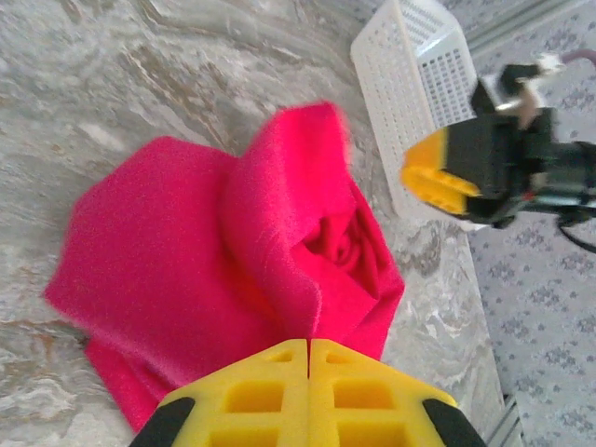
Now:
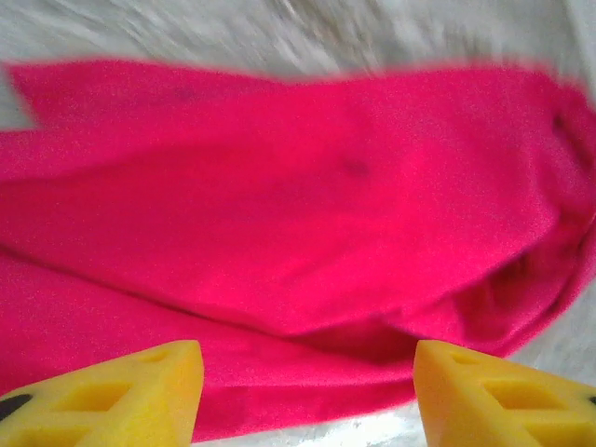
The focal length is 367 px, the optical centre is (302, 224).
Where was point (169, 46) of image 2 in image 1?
[14, 90]
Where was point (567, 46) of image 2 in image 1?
[365, 129]
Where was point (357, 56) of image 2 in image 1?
[203, 120]
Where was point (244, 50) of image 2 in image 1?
[96, 104]
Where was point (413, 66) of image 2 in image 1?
[250, 133]
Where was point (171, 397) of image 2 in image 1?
on the gripper
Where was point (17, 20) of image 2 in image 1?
out of view
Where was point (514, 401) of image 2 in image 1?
on the gripper
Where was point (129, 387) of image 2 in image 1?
on the gripper
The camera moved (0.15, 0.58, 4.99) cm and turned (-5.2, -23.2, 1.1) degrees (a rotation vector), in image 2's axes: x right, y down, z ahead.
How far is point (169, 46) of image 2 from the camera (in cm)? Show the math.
Same point in image 1: (14, 90)
Lens distortion: small
Corrected for the turn = (14, 90) rotated by (5.2, 23.2, -1.1) degrees = (197, 84)
Shift in y = 84 - 46 = 38 px
Pixels from centre = 84 - 224 = -140 px
Depth = (focal length * move down - pixels from centre * move ahead) / shift = (367 * 0.58 - (-140) * 4.99) / 38 = (212.86 - (-698.6)) / 38 = 911.46 / 38 = 24.0 cm
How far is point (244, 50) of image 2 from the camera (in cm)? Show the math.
Same point in image 1: (96, 104)
Lens distortion: small
Corrected for the turn = (96, 104) rotated by (5.2, 23.2, -1.1) degrees = (257, 86)
Shift in y = 86 - 50 = 36 px
Pixels from centre = 86 - 224 = -138 px
Depth = (focal length * move down - pixels from centre * move ahead) / shift = (367 * 0.58 - (-138) * 4.99) / 36 = (212.86 - (-688.62)) / 36 = 901.48 / 36 = 25.0 cm
